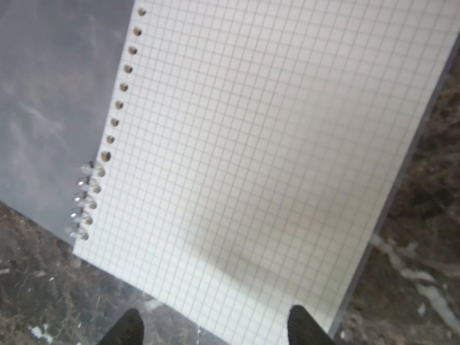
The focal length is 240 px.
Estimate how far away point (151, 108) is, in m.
0.138
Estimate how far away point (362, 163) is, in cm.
10.5
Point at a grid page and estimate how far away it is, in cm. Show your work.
Position in the image: (277, 79)
Opposite edges: (121, 61), (394, 180)
Apparent size = √((394 − 121)² + (180 − 61)²) = 298 px
Real size ≈ 15.3 cm
Depth = focal length × real size ÷ apparent size = 240 × 15.3 ÷ 298 = 12.3 cm
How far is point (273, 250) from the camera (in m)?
0.119
